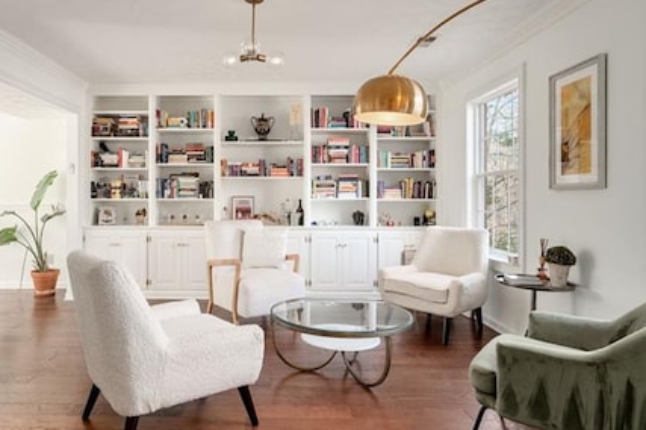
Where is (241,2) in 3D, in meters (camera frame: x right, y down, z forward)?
(-0.56, -1.42, 2.92)

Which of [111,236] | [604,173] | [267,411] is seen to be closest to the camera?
[267,411]

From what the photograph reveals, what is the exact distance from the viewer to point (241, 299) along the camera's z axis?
3.77 metres

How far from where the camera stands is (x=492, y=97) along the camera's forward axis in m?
4.50

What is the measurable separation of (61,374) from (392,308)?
2.31 m

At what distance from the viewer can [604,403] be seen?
1.88 metres

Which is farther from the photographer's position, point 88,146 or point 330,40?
point 88,146

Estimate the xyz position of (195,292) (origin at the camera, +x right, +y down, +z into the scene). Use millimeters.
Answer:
(-1484, 900, 5020)

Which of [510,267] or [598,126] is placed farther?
[510,267]

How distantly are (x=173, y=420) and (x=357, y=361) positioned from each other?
140 cm

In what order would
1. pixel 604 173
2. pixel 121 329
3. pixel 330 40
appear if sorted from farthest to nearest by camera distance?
pixel 330 40, pixel 604 173, pixel 121 329

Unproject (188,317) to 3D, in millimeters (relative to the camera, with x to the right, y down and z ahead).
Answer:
(-789, 593, 2520)

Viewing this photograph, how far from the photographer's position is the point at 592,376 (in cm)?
189

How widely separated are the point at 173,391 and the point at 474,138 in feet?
12.8

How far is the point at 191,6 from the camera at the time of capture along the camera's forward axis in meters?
2.95

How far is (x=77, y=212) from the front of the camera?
471 centimetres

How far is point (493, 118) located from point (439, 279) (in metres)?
1.68

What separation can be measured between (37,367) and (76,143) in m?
2.73

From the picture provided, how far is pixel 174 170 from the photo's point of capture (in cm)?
531

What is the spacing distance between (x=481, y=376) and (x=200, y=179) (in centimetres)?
407

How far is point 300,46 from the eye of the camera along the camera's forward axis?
12.8ft

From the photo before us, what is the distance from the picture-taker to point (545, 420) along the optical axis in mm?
1982
